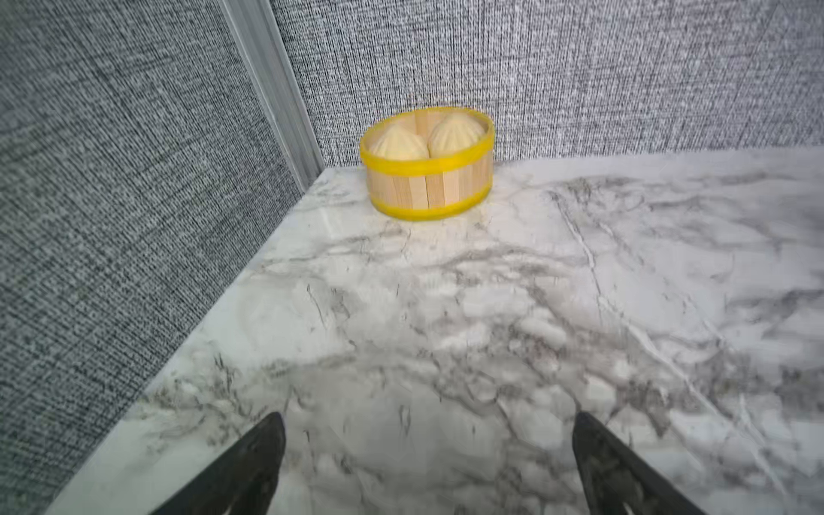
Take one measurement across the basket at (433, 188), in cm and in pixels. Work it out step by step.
Actual size: about 13.8 cm
Edge pixels: (364, 163), (492, 163)
Apparent size = 492 - 364 = 128 px
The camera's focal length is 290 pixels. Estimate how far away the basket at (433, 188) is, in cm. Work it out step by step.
Distance = focal length * actual size / apparent size = 290 * 13.8 / 128 = 31.3 cm
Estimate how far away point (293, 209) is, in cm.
33.8
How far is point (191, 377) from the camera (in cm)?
20.3
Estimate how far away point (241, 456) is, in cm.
7.3
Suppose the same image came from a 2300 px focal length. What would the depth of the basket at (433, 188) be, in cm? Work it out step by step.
Distance = focal length * actual size / apparent size = 2300 * 13.8 / 128 = 248.0 cm
